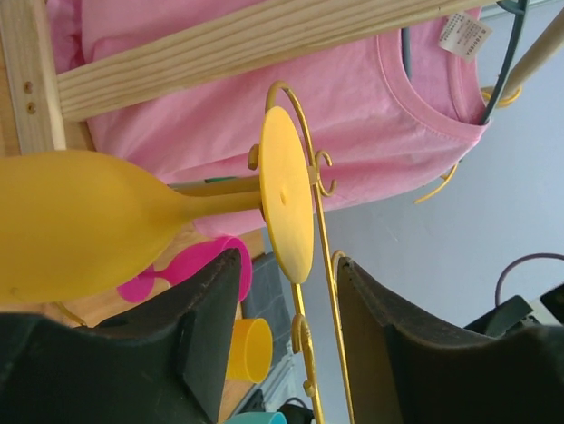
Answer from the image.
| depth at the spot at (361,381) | 9.3 cm |
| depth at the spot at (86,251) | 15.6 cm |
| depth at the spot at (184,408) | 7.6 cm |
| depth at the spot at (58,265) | 15.8 cm |
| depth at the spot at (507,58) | 29.3 cm |
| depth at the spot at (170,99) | 37.0 cm |
